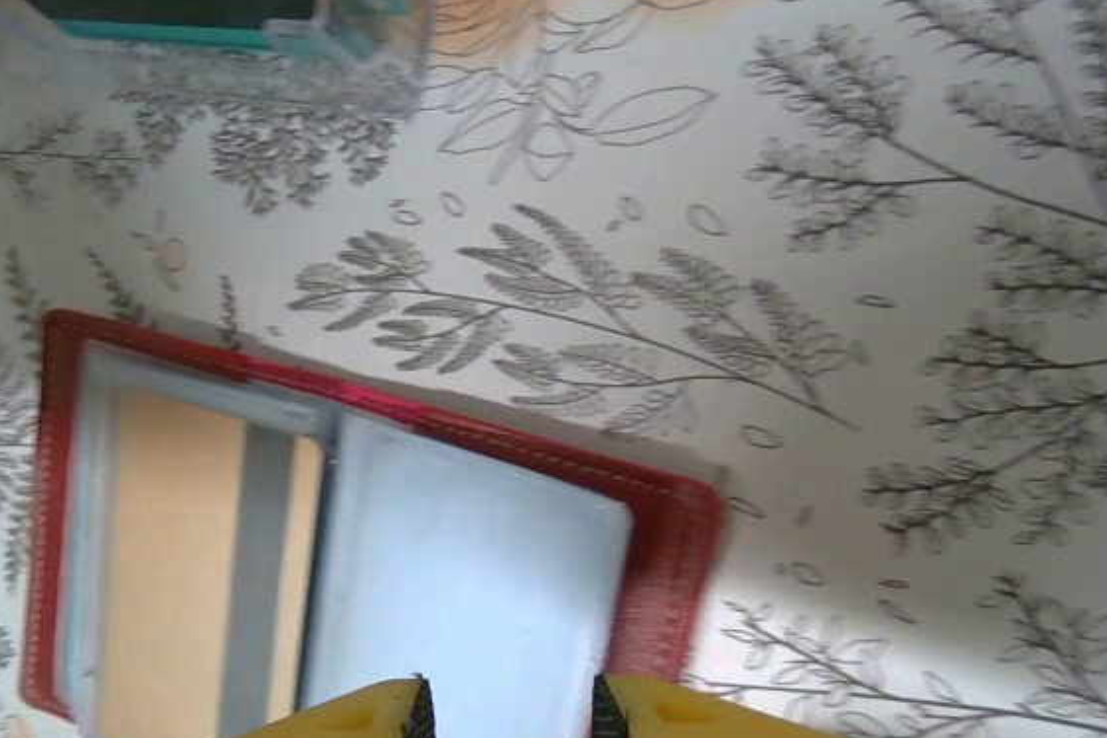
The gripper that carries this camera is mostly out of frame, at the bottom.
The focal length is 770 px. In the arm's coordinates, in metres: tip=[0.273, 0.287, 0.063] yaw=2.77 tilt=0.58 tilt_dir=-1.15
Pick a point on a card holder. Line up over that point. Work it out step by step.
Card holder: pixel (589, 594)
Where the gripper would land: (615, 614)
Error right in the picture: about -0.004 m
Error up in the picture: about 0.003 m
Picture right, in the arm's axes = (cos(yaw), sin(yaw)) = (cos(2.77), sin(2.77)) = (-0.932, 0.363)
Picture up, in the arm's axes = (-sin(yaw), cos(yaw)) = (-0.363, -0.932)
Move = error right * picture right + error up * picture up = -0.004 * (-0.932, 0.363) + 0.003 * (-0.363, -0.932) = (0.003, -0.004) m
Target = tip + move = (0.273, 0.287) + (0.003, -0.004) = (0.276, 0.283) m
Length of the move = sqrt(0.003^2 + (-0.004)^2) = 0.005 m
Lined up to begin with (within 0.02 m)? 0.005 < 0.02, so yes
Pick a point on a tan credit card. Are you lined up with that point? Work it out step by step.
Tan credit card: pixel (216, 492)
Where the gripper would land: (615, 614)
Error right in the picture: about -0.083 m
Error up in the picture: about 0.018 m
Picture right, in the arm's axes = (cos(yaw), sin(yaw)) = (cos(2.77), sin(2.77)) = (-0.932, 0.363)
Picture up, in the arm's axes = (-sin(yaw), cos(yaw)) = (-0.363, -0.932)
Move = error right * picture right + error up * picture up = -0.083 * (-0.932, 0.363) + 0.018 * (-0.363, -0.932) = (0.071, -0.047) m
Target = tip + move = (0.273, 0.287) + (0.071, -0.047) = (0.344, 0.240) m
Length of the move = sqrt(0.071^2 + (-0.047)^2) = 0.085 m
Lined up (within 0.02 m)? 0.085 >= 0.02, so no
